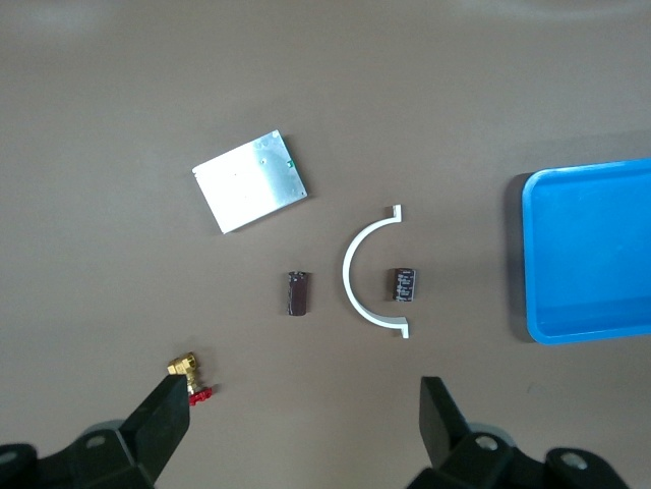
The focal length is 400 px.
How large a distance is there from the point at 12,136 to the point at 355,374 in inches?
24.25

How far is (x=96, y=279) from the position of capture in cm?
59.0

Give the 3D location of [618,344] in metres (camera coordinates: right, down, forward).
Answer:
(0.468, 0.155, 0.630)

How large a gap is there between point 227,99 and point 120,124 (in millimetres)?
159

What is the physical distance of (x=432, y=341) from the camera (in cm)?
62.0

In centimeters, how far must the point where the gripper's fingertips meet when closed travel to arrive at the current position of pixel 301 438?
52.8

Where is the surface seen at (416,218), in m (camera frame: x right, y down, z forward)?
(0.132, -0.046, 0.596)

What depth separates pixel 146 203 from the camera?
580 millimetres

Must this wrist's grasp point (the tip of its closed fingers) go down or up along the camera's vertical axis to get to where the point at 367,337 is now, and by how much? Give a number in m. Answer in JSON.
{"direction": "down", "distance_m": 0.076}

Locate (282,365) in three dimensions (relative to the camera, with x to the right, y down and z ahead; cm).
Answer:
(-7.3, 18.2, 61.7)

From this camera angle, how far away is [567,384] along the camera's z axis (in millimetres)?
636

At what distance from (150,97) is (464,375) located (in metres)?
0.636

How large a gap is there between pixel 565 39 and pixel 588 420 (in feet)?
1.966

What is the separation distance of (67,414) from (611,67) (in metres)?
0.983

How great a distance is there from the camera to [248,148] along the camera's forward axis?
0.537m

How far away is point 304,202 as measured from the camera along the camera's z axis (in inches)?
23.13

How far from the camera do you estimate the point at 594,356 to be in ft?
2.071

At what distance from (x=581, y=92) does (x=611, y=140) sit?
87mm

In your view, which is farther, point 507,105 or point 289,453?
point 289,453

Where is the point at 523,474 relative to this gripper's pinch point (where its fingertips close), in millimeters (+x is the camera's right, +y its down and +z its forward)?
(60, -5, -65)

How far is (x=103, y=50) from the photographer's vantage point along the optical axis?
1.813 feet

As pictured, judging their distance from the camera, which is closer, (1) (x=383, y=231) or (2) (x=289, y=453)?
(1) (x=383, y=231)

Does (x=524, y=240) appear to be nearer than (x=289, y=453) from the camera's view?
Yes

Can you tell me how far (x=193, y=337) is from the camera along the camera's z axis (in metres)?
0.607

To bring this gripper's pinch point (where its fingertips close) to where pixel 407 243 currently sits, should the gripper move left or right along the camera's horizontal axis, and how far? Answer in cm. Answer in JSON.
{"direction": "right", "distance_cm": 13.0}
